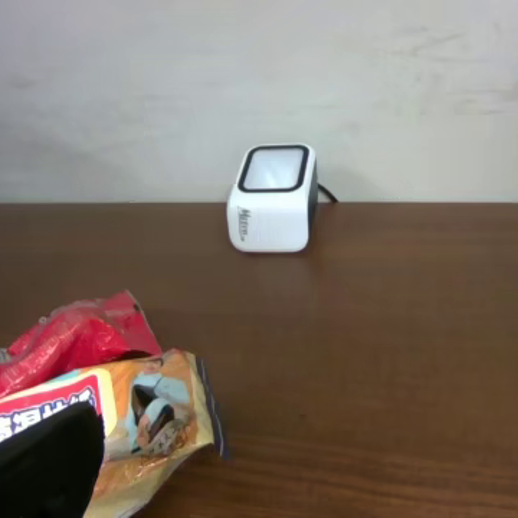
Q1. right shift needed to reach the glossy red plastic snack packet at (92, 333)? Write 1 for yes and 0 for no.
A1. 0

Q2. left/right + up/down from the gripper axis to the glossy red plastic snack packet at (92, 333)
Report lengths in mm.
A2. 166 mm left, then 115 mm down

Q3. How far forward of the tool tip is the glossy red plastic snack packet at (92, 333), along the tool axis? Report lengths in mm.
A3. roughly 206 mm

